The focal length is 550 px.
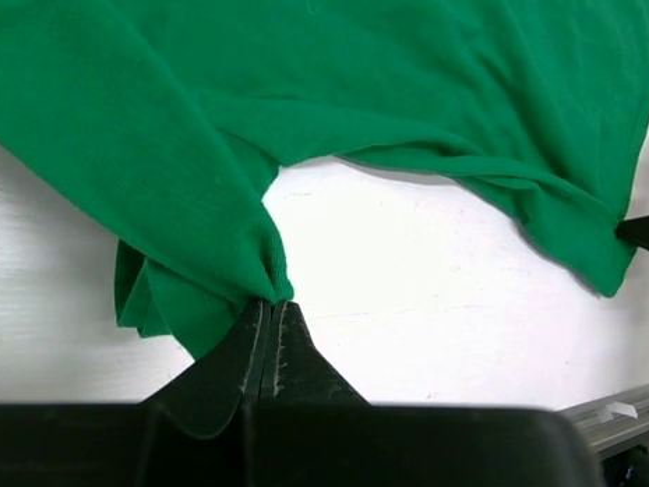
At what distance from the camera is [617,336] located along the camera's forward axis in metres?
0.51

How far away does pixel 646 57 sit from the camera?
47.0 centimetres

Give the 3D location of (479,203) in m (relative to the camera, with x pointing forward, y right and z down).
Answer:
(0.352, 0.097, -0.025)

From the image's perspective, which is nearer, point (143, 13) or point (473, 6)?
point (143, 13)

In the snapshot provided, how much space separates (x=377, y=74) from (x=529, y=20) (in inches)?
5.54

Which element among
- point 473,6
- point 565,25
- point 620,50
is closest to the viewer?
point 473,6

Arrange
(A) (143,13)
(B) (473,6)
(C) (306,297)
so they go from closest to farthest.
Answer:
(A) (143,13), (C) (306,297), (B) (473,6)

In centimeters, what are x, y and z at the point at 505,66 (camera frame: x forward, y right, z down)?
(33.9, 11.0, -10.8)

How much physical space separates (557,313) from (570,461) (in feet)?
1.44

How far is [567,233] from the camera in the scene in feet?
1.37

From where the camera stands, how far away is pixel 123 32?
18.3 cm

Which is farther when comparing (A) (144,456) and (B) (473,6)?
(B) (473,6)

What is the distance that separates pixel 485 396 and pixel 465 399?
0.075 feet

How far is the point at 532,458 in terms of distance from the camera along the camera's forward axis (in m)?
0.03

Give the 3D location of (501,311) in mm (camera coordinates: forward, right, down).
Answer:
(386, 122, 48)

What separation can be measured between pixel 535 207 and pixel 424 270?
0.11m

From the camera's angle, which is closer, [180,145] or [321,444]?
[321,444]

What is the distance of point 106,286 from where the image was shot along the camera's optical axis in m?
0.21

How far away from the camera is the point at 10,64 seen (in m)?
0.17

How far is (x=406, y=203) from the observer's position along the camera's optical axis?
0.31 meters

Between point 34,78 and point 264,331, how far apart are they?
0.12 metres

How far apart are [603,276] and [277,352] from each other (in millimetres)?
434

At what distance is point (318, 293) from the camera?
27.8 cm
